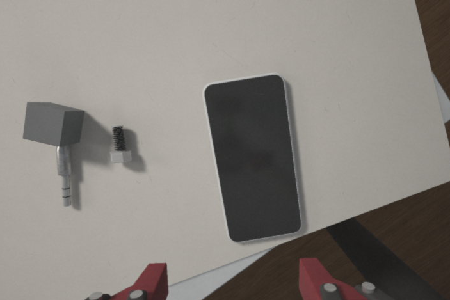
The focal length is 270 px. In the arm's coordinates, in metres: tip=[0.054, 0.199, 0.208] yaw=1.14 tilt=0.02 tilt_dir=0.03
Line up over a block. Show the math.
Block: pixel (52, 123)
Going straight down, the gripper lands at: (231, 195)
Gap right in the image ≈ -0.138 m
Gap up in the image ≈ 0.070 m
Image right, in the arm's axes = (cos(yaw), sin(yaw)) = (cos(1.14), sin(1.14)) = (0.418, 0.909)
Image up, in the arm's axes = (-sin(yaw), cos(yaw)) = (-0.909, 0.418)
Move = gap right × image right + gap up × image up = -0.138 × (0.418, 0.909) + 0.070 × (-0.909, 0.418) = (-0.121, -0.096) m
New position = tip + move = (0.054, 0.199) + (-0.121, -0.096) = (-0.067, 0.103) m
Distance to move = √((-0.121)² + (-0.096)²) = 0.154 m
Lined up before moving (within 0.02 m)? 0.154 ≥ 0.02, so no
